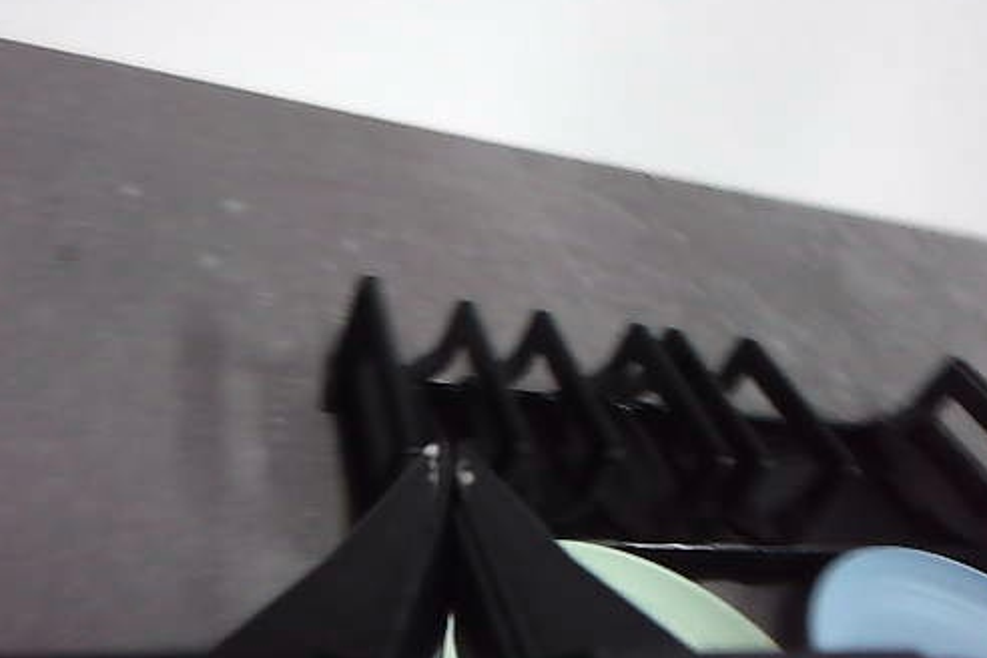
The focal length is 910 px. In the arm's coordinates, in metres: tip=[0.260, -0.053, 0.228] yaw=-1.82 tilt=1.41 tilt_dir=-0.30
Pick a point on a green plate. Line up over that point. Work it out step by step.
Green plate: at (671, 600)
Spot straight below the gripper: below the picture
Gap right in the picture ≈ 0.168 m
Gap up in the picture ≈ 0.196 m
Picture right, in the arm's axes = (cos(yaw), sin(yaw)) = (cos(-1.82), sin(-1.82)) = (-0.247, -0.969)
Picture up, in the arm's axes = (-sin(yaw), cos(yaw)) = (0.969, -0.247)
Move = gap right × picture right + gap up × picture up = 0.168 × (-0.247, -0.969) + 0.196 × (0.969, -0.247) = (0.148, -0.211) m
New position = tip + move = (0.260, -0.053) + (0.148, -0.211) = (0.408, -0.264) m
Length of the move = √(0.148² + (-0.211)²) = 0.258 m
Lined up already (within 0.02 m)? 0.258 ≥ 0.02, so no
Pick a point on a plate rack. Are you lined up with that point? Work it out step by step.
Plate rack: at (675, 434)
Spot straight below the gripper: below the picture
Gap right in the picture ≈ 0.186 m
Gap up in the picture ≈ 0.298 m
Picture right, in the arm's axes = (cos(yaw), sin(yaw)) = (cos(-1.82), sin(-1.82)) = (-0.247, -0.969)
Picture up, in the arm's axes = (-sin(yaw), cos(yaw)) = (0.969, -0.247)
Move = gap right × picture right + gap up × picture up = 0.186 × (-0.247, -0.969) + 0.298 × (0.969, -0.247) = (0.243, -0.254) m
New position = tip + move = (0.260, -0.053) + (0.243, -0.254) = (0.503, -0.307) m
Length of the move = √(0.243² + (-0.254)²) = 0.352 m
Lined up (within 0.02 m)? 0.352 ≥ 0.02, so no
